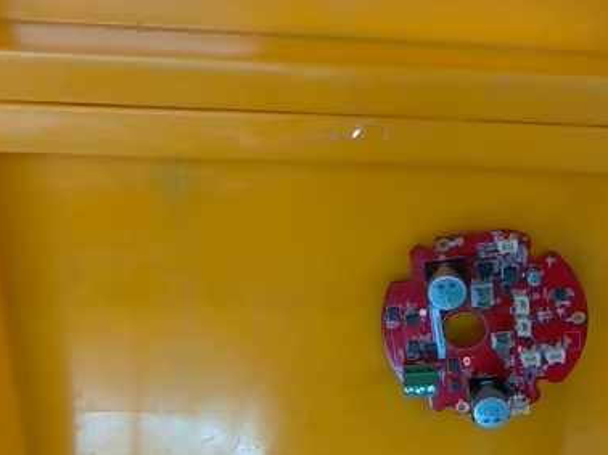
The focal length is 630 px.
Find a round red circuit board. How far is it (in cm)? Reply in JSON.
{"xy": [517, 322], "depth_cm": 27.8}
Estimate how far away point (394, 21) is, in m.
0.244
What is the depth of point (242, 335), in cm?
28.7
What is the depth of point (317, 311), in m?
0.285
